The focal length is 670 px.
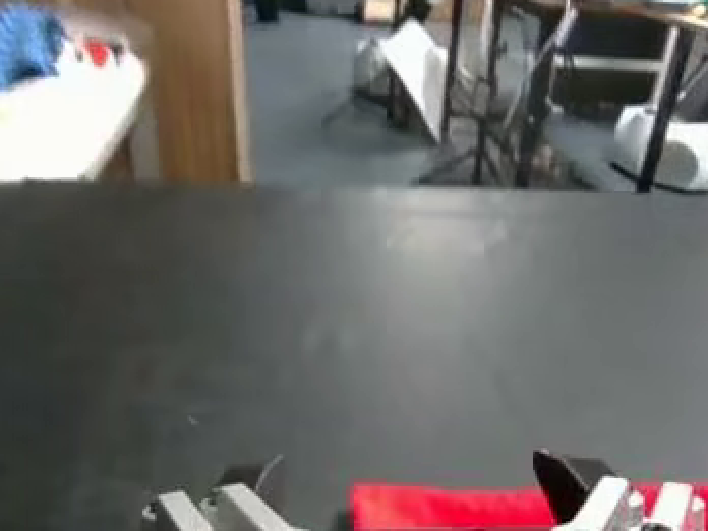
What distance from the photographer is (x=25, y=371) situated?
350 mm

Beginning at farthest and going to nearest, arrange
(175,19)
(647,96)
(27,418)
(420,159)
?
1. (647,96)
2. (420,159)
3. (175,19)
4. (27,418)

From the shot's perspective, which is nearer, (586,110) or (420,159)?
(420,159)

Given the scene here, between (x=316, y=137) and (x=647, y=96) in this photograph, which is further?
(x=647, y=96)

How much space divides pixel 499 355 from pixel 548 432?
66 millimetres

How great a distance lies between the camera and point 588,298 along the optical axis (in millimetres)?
443

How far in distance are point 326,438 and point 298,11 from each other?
6.245 meters

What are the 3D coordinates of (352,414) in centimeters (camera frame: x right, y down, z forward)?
(0.0, 7.5, 33.2)

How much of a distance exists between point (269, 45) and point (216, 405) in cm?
480.2

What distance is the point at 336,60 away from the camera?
4.598 m

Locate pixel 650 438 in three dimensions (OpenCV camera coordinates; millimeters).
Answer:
(150, 87, 326)

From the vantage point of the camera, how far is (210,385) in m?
0.347

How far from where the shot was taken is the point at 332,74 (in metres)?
4.220

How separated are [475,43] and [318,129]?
997 millimetres

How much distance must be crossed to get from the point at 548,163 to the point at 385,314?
8.629 ft

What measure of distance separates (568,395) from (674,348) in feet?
0.305

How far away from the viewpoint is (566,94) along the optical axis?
3877 mm

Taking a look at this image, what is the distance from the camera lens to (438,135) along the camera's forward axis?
3169mm

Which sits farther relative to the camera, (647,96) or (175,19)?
(647,96)

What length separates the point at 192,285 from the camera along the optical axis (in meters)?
0.431

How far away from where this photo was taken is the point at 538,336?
1.319 ft

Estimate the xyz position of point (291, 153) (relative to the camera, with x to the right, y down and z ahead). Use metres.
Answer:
(-0.271, -0.492, 3.025)

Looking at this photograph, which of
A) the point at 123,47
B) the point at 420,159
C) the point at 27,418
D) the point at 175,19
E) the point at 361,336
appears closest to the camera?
the point at 27,418
